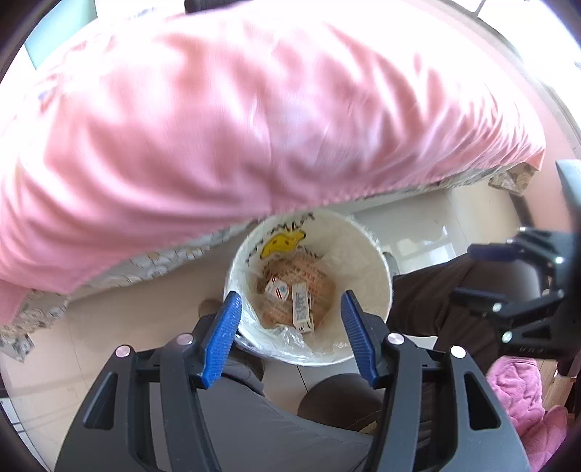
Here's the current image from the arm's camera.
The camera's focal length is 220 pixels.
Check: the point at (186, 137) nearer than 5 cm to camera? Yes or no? No
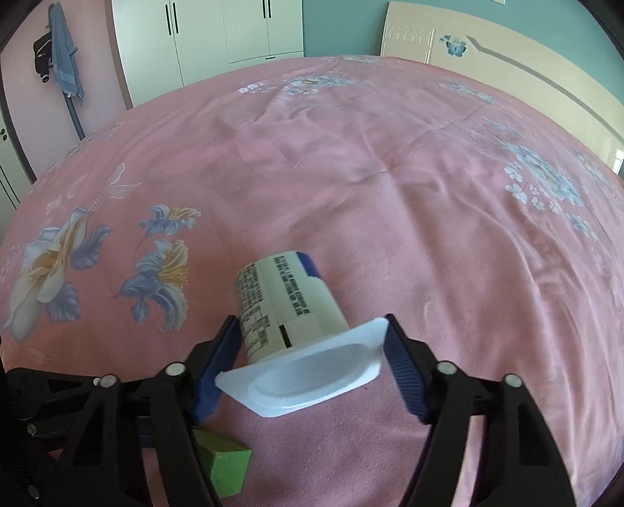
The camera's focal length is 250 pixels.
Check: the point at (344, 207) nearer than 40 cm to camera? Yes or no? Yes
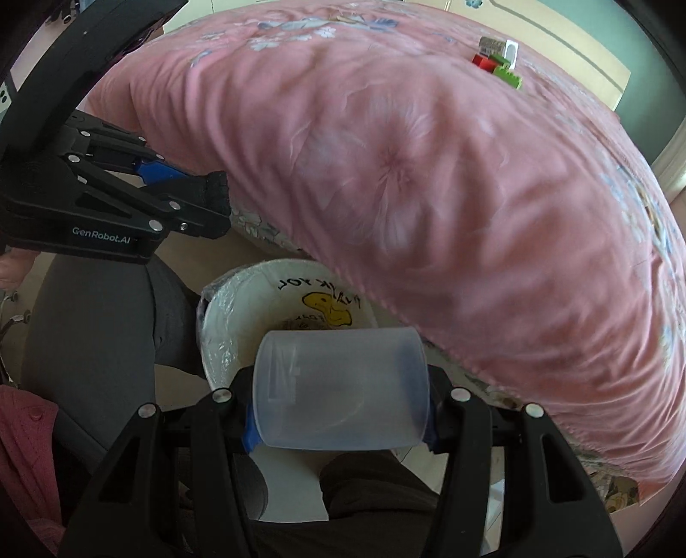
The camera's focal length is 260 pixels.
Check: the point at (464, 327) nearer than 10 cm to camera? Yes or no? No
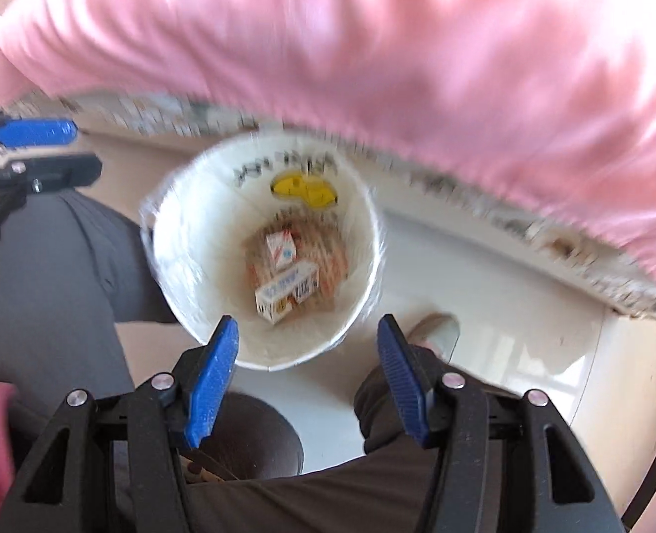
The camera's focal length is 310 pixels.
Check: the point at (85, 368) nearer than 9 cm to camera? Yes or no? No
